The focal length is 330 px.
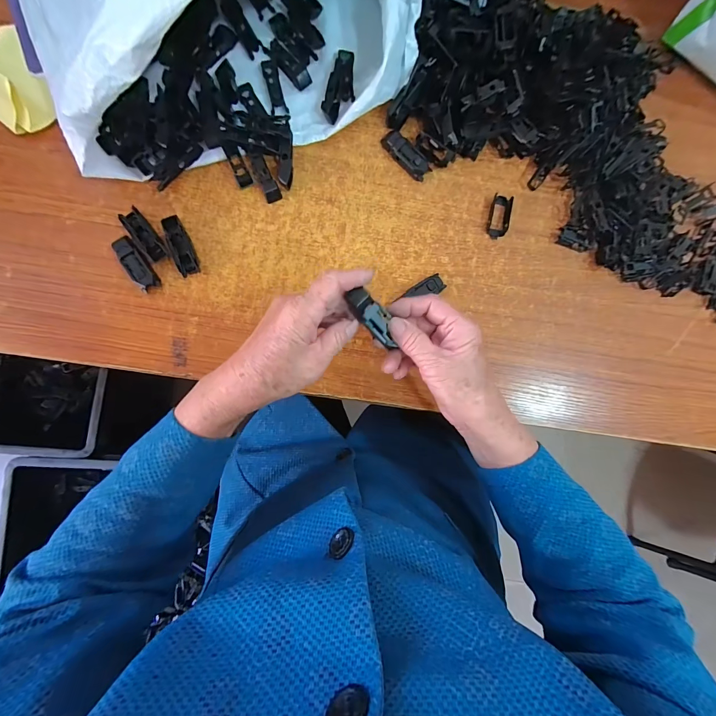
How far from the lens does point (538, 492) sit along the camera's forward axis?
273 mm

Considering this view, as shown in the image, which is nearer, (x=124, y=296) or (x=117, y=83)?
(x=117, y=83)

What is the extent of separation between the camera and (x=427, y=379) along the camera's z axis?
0.28 meters

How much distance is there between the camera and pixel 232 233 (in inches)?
14.79

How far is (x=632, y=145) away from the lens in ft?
1.19

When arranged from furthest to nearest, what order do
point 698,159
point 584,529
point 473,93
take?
1. point 698,159
2. point 473,93
3. point 584,529

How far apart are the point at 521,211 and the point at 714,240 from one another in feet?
0.77

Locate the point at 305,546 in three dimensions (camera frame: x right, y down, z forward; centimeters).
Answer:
(-4.1, 14.6, 25.5)

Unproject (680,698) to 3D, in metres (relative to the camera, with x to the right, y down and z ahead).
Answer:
(0.196, 0.207, 0.200)

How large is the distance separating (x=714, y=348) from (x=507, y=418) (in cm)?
33.8

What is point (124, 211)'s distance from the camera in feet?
1.22

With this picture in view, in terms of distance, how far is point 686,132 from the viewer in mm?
412

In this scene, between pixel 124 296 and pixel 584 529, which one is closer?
pixel 584 529

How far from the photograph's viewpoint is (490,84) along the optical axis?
34.8 centimetres

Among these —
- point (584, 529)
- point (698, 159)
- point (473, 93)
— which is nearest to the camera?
point (584, 529)

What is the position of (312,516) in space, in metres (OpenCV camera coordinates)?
(-0.037, 0.128, 0.266)

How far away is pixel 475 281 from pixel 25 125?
0.52 metres

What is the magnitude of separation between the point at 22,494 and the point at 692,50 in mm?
1211

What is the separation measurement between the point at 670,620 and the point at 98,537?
42.6 cm

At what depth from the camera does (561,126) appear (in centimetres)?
37.4

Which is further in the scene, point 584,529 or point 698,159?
point 698,159

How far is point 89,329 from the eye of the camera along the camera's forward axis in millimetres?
361

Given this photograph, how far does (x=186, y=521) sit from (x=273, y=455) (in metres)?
0.15
